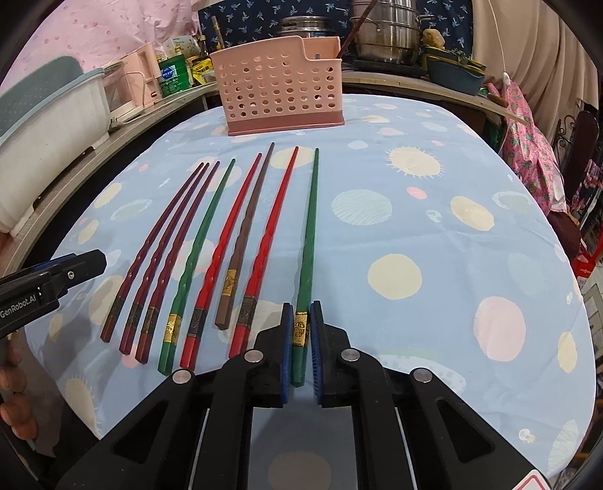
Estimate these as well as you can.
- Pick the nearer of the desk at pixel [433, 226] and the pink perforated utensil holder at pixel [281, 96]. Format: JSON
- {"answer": "desk"}
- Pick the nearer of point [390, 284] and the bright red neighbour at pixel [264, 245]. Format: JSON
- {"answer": "point [390, 284]"}
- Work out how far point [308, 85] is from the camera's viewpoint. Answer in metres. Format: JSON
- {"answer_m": 0.263}
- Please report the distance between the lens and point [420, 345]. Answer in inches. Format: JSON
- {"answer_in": 4.3}
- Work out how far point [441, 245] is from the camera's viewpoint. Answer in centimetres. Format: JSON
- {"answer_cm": 14.9}
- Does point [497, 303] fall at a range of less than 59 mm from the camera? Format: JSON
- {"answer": false}
